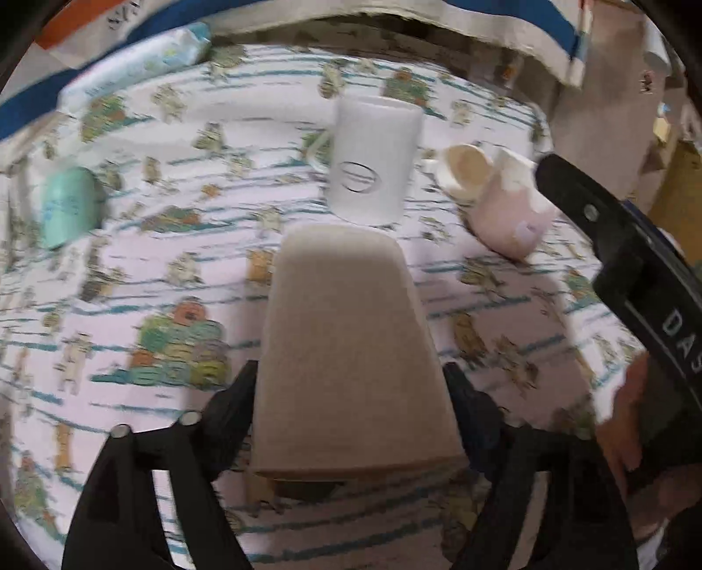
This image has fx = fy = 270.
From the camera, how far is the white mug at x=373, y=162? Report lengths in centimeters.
20.0

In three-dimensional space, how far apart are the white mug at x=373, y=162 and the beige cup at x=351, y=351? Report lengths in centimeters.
16.8

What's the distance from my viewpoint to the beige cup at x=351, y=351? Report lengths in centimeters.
8.9

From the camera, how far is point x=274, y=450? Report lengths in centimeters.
6.6

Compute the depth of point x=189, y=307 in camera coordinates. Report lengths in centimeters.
15.8

